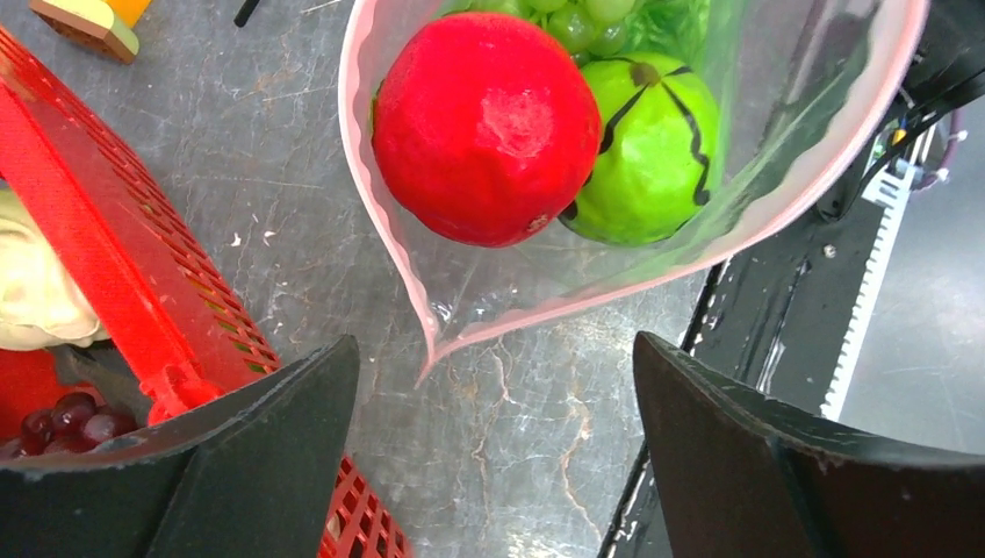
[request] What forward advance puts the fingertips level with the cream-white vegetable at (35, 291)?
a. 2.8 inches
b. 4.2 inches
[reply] a
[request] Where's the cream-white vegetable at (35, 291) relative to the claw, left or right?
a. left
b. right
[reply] a
